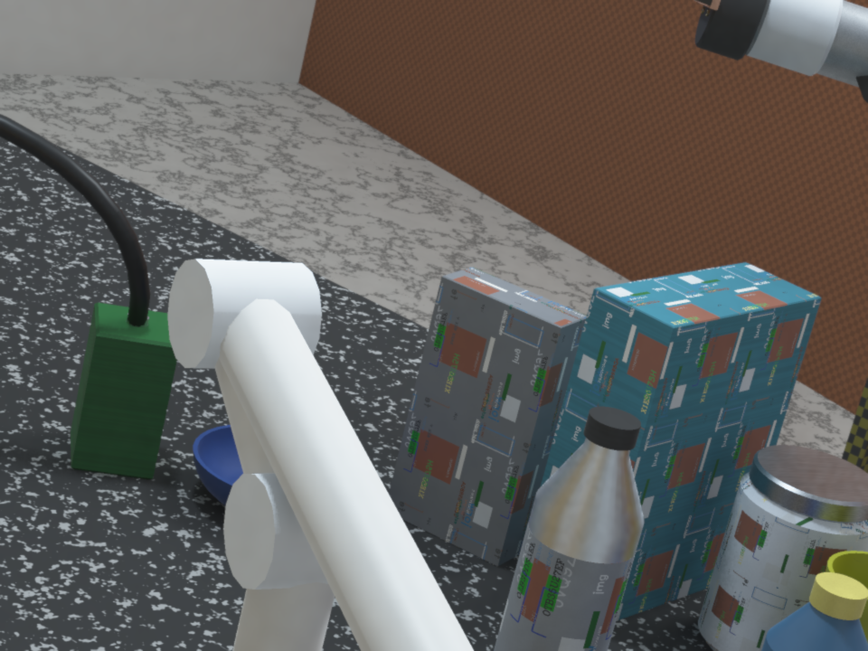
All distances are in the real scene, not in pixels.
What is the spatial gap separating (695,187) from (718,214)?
84 millimetres

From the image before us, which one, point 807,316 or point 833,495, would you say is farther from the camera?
point 807,316

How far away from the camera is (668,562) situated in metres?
1.451

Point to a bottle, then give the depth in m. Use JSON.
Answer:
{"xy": [578, 545], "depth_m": 1.238}

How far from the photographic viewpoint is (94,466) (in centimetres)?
145.7

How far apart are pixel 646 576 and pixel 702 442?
95 millimetres

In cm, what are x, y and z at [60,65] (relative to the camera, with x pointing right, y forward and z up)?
(-86.7, 516.5, 60.3)

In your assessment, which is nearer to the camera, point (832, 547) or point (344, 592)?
point (344, 592)

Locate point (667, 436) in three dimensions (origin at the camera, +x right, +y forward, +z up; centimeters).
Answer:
(14.5, 138.3, -6.9)

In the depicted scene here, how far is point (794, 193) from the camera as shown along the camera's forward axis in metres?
4.343

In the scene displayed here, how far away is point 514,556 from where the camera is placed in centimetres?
148.3

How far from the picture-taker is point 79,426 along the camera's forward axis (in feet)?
4.739

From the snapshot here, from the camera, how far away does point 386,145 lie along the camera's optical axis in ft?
17.247

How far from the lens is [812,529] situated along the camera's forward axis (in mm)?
1364

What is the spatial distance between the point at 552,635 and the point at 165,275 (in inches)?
26.77

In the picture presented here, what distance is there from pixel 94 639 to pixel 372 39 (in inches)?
165.06

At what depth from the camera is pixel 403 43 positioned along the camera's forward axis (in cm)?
526.8
